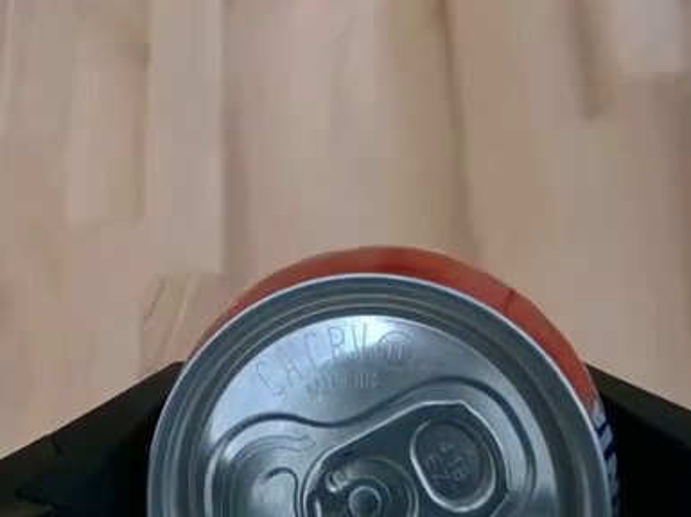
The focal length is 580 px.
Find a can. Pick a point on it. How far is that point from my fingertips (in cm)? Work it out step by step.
Where the fingertips would meet: at (381, 382), depth ≈ 10.9 cm
Can: at (384, 467), depth ≈ 7.1 cm
Ahead = object depth - fingertip depth = 7.1 - 10.9 = -3.8 cm
Right of the fingertips ≈ -0.3 cm
Down from the fingertips ≈ 0.4 cm
Straight-line distance = √(ahead² + right² + down²) = √((-3.8)² + (-0.3)² + 0.4²) = 3.8 cm
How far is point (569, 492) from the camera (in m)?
0.070
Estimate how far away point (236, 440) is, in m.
0.074
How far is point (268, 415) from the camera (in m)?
0.074
